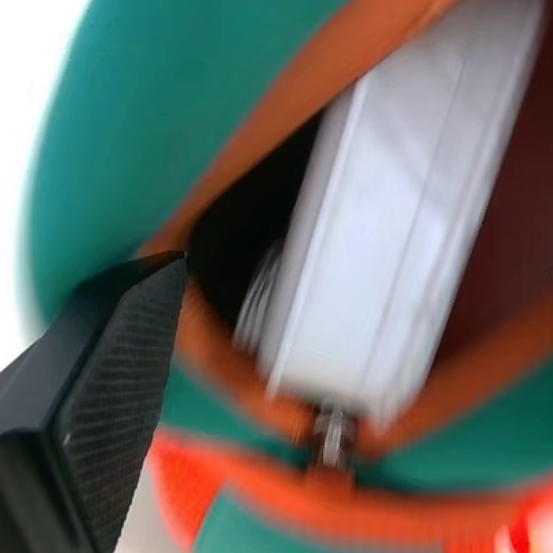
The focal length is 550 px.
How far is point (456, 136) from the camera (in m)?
0.081
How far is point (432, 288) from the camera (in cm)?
8.8
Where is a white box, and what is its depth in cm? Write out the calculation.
Pixel: (406, 197)
Edges: (313, 401), (452, 8)
Apparent span = sqrt((452 - 313)^2 + (401 - 8)^2) = 417 px
Actual span: about 6.9 cm
Depth = focal length * actual span / apparent span = 550 * 6.9 / 417 = 9.1 cm
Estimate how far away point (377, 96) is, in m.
0.079
